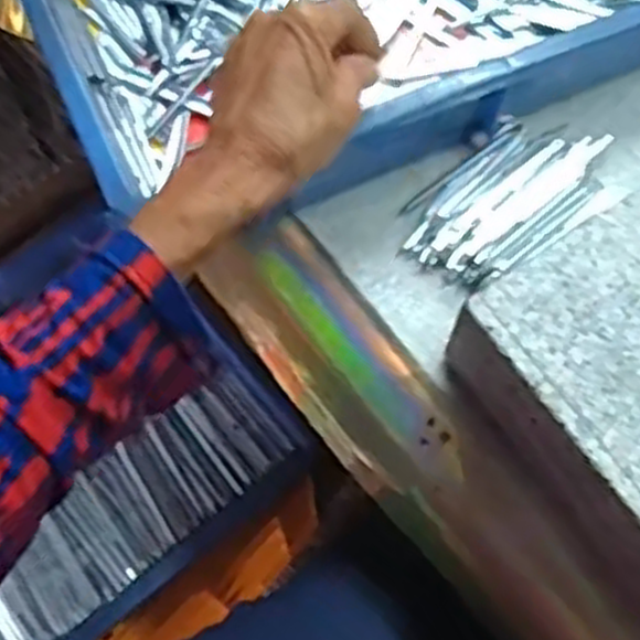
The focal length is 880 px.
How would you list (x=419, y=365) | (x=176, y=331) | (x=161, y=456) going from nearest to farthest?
(x=176, y=331)
(x=419, y=365)
(x=161, y=456)

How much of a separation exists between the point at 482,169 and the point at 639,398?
0.183 m

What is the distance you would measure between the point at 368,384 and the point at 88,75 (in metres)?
0.253

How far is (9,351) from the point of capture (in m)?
0.333

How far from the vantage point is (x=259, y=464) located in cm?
68.9

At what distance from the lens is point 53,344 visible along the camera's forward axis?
1.089 feet

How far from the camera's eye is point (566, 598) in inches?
17.30

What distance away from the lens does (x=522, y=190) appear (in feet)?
1.623

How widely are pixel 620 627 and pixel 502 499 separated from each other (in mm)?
80

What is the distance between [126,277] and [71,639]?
39.1 centimetres

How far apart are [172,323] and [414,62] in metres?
0.277

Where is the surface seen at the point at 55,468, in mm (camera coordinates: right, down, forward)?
(-99, 55, 343)

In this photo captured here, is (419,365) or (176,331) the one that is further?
(419,365)

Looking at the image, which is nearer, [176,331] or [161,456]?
[176,331]

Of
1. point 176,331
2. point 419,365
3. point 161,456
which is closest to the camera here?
point 176,331

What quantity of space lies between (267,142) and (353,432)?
0.199 meters

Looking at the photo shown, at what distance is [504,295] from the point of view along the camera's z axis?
405 mm

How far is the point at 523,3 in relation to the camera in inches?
21.81

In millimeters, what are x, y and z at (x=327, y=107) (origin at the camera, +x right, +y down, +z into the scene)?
(3, -89, 365)

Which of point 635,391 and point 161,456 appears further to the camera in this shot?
point 161,456

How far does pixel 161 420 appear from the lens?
701 mm

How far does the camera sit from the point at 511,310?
1.318ft

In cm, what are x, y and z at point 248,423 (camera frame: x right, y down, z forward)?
(-5.5, 8.0, 70.1)
